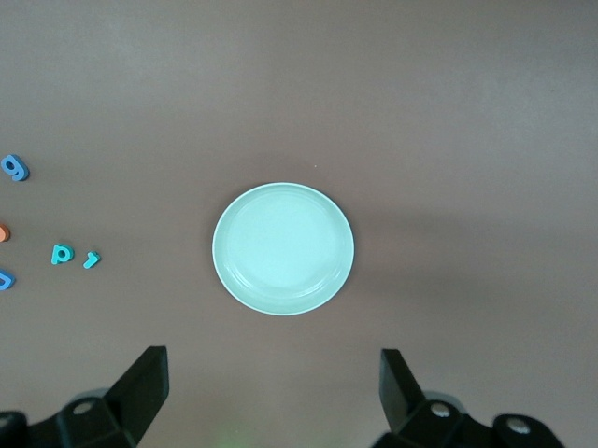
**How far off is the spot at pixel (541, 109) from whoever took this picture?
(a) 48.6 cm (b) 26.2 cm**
a

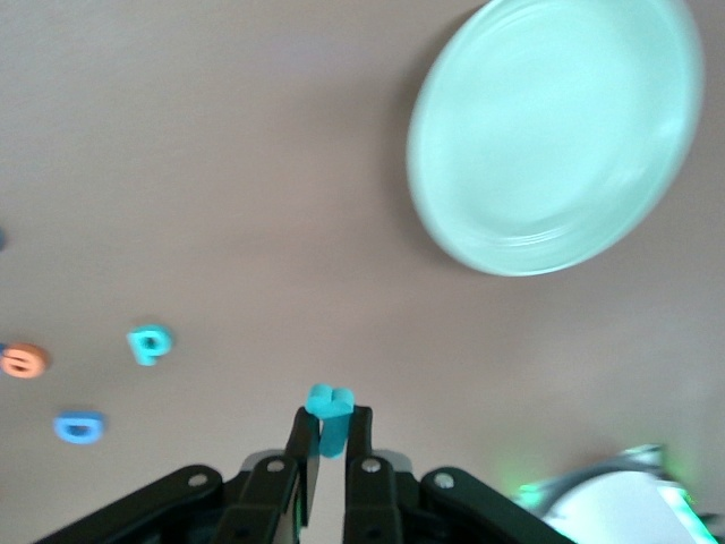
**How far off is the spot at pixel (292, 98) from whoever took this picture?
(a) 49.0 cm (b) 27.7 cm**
b

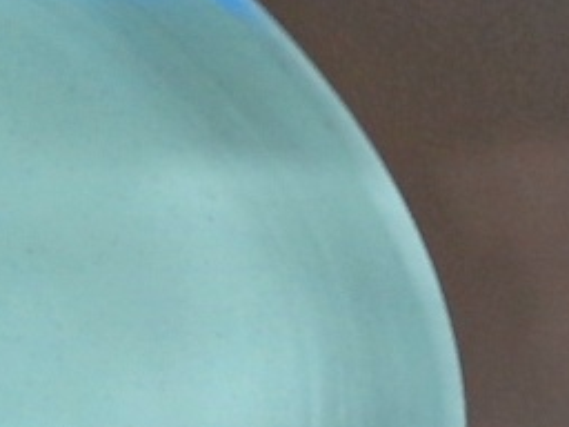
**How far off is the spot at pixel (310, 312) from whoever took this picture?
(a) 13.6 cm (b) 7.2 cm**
a

